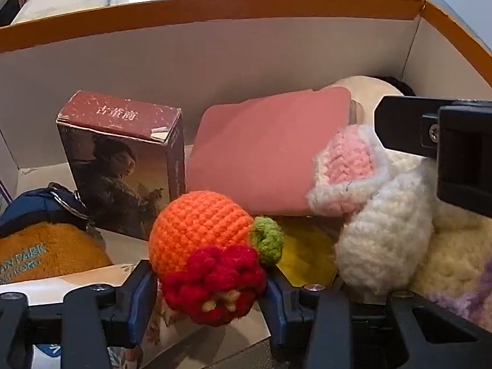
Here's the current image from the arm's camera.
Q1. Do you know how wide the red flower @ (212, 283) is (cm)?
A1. 3 centimetres

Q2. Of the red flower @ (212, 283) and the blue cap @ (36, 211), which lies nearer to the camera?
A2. the red flower

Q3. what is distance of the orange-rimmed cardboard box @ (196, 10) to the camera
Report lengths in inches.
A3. 8 inches

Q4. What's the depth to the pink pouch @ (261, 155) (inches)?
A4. 8 inches

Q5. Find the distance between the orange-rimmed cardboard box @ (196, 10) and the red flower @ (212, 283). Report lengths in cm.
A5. 15 centimetres

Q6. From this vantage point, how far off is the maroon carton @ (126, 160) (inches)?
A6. 7 inches

